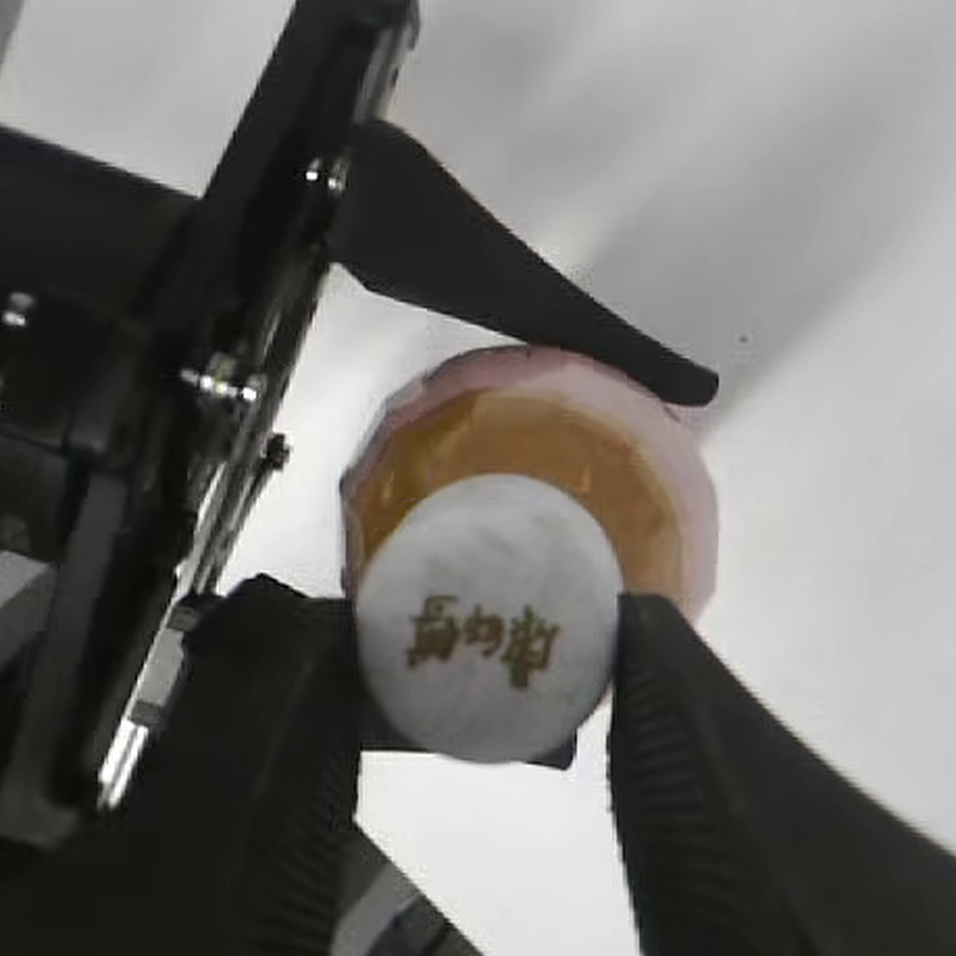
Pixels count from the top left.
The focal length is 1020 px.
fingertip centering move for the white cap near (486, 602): 0.000 meters to the left; 0.014 meters up.
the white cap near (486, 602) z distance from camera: 0.109 meters.
